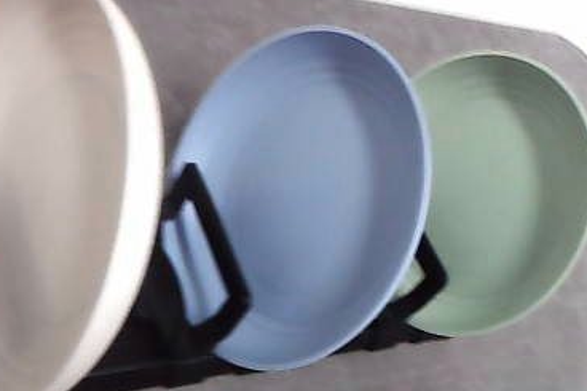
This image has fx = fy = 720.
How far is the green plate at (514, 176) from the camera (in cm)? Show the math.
Physical size ≈ 18.3 cm
Edge pixels: (501, 324), (507, 54)
Apparent size = √((507 − 501)² + (324 − 54)²) = 270 px
Depth = focal length × physical size / apparent size = 720 × 18.3 / 270 = 48.8 cm
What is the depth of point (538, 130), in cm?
50.1
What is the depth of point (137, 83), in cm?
28.8
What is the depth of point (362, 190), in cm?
41.1
